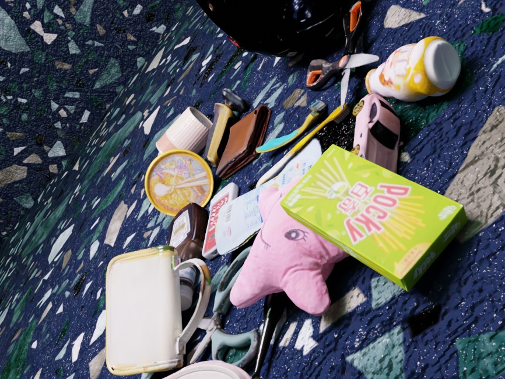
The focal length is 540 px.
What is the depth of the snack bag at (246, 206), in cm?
72.6
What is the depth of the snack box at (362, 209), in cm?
49.2
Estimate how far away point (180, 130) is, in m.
1.103
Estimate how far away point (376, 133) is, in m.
0.566
